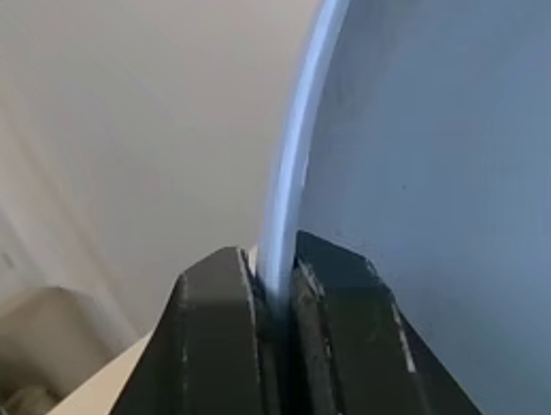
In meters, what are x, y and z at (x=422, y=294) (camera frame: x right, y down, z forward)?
(0.020, 0.012, 0.119)

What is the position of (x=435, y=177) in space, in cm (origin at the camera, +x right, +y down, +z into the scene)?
(2.2, -0.4, 12.1)

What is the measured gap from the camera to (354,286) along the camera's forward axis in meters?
0.079

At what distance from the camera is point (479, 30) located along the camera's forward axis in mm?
125

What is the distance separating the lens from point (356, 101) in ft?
0.377

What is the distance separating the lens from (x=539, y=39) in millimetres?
131

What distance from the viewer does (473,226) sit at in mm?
124

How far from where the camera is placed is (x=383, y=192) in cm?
11.7

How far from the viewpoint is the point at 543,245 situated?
0.426 ft

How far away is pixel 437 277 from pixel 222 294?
0.166 feet

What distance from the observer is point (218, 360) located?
0.232ft

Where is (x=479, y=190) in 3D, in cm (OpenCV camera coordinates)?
(2.9, -0.2, 12.5)

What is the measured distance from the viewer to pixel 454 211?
123 millimetres
